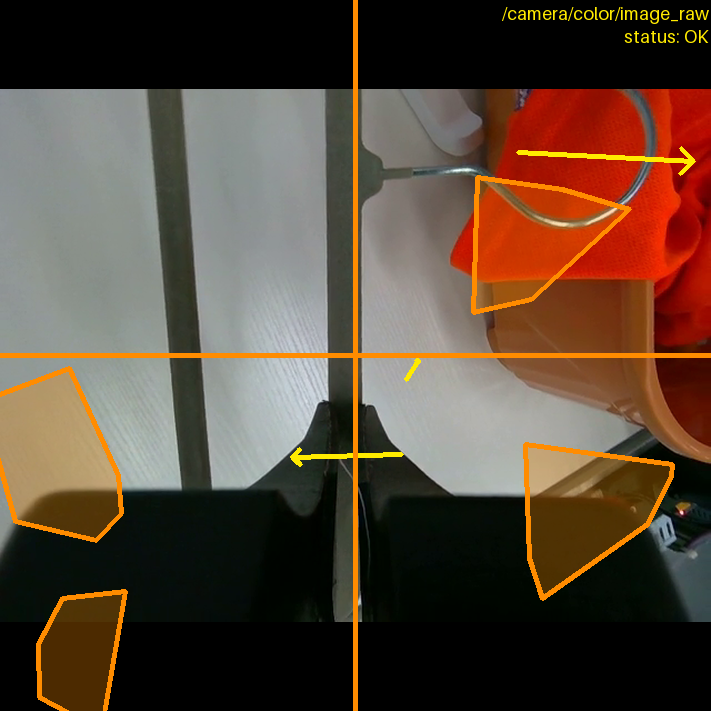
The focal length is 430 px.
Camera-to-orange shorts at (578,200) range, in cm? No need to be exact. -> 21
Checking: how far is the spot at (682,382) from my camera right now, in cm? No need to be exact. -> 34
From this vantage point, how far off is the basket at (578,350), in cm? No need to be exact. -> 26
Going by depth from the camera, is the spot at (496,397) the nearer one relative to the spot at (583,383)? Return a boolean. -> False
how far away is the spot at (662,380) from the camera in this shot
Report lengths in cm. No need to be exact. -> 36
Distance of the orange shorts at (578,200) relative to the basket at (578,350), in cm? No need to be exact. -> 9
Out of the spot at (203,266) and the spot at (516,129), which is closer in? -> spot at (516,129)
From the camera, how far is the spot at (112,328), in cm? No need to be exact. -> 29
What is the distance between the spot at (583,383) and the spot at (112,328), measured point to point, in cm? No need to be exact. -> 31
